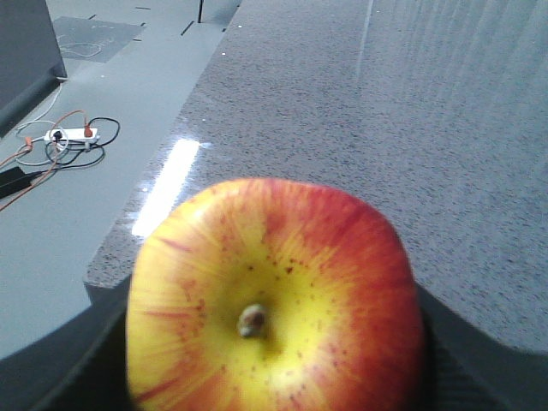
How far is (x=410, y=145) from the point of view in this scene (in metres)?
0.487

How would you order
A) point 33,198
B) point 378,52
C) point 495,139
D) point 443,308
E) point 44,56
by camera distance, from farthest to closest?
point 44,56 > point 33,198 > point 378,52 > point 495,139 > point 443,308

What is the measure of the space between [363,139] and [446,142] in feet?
0.320

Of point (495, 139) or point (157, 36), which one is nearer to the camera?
point (495, 139)

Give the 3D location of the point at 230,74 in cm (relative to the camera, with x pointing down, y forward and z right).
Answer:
(-17.1, 60.6, -6.0)

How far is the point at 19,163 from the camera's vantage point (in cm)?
180.4

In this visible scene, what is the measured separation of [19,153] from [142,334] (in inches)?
81.93

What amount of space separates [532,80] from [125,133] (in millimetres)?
1772

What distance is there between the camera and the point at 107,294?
10.0 centimetres

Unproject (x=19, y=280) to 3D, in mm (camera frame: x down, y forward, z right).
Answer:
(279, 1361, -808)

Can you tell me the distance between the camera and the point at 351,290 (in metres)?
0.085

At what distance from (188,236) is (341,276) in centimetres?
3.2

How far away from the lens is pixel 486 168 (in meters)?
0.460

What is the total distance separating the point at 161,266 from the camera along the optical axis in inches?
3.37

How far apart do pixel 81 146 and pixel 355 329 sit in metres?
2.047

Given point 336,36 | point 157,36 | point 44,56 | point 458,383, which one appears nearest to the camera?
point 458,383

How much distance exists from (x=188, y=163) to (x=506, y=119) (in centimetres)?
40.3

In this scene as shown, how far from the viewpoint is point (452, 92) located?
0.593 meters

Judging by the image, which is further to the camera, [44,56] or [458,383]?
[44,56]

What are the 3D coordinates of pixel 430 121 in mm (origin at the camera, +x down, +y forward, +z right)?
(-90, 531, 197)

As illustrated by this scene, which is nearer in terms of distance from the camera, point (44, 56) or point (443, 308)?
point (443, 308)

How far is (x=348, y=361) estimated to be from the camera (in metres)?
0.080

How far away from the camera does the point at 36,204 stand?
63.98 inches
